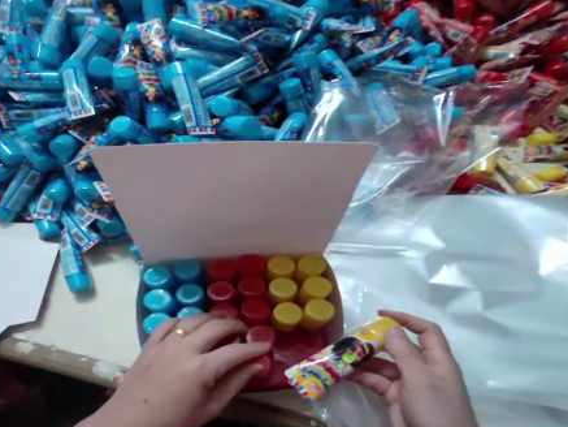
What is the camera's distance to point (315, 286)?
1.249 feet

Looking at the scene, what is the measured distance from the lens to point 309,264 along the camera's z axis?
15.42 inches

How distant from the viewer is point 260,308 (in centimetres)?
36.1

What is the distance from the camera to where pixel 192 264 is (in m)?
0.373

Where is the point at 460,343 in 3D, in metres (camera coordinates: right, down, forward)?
(0.170, 0.170, 0.417)

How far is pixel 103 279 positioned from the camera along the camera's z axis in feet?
1.537

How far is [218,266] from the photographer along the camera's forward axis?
1.258 ft

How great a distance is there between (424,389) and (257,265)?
0.613 feet

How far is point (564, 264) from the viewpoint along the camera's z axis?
1.513ft

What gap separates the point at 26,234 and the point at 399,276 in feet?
1.511

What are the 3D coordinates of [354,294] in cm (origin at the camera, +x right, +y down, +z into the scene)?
(7.5, 12.1, 46.0)

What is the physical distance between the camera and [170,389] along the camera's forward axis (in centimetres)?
25.2

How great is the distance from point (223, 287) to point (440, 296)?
0.237m

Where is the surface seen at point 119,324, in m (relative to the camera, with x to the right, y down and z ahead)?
(-0.195, 0.174, 0.444)

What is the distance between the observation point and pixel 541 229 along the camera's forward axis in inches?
19.30

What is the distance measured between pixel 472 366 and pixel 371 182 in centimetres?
26.9
